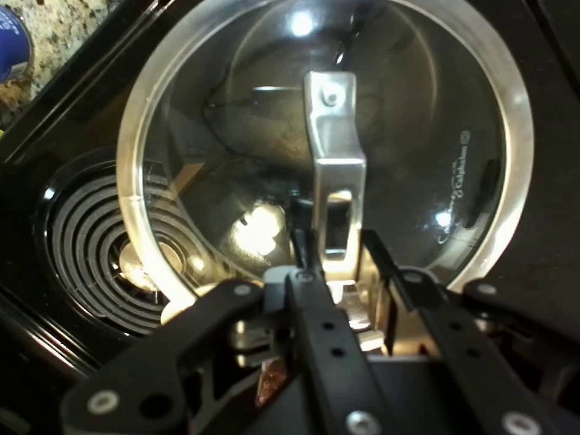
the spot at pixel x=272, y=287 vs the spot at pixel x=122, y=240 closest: The spot at pixel x=272, y=287.
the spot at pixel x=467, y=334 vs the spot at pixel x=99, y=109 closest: The spot at pixel x=467, y=334.
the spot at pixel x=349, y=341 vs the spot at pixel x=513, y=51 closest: The spot at pixel x=349, y=341.
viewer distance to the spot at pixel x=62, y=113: 350 mm.
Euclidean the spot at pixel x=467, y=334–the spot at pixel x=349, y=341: 26 mm.
